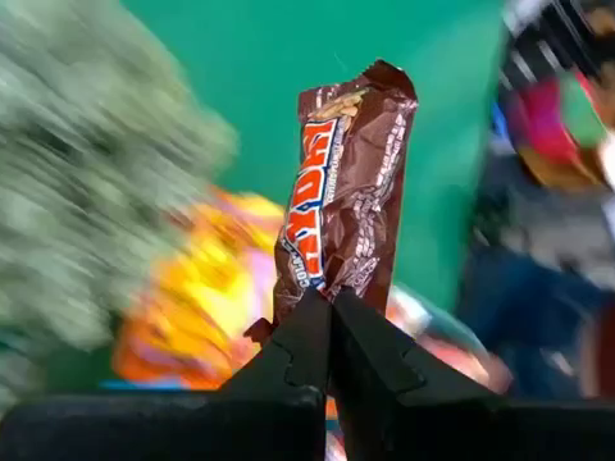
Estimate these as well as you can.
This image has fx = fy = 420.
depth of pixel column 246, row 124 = 328 millimeters.
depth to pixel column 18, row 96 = 119 millimeters.
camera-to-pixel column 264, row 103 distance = 341 millimeters.
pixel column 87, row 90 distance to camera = 134 millimeters.
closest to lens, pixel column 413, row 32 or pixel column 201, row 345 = Pixel column 201, row 345.
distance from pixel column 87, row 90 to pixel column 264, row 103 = 218 millimeters.
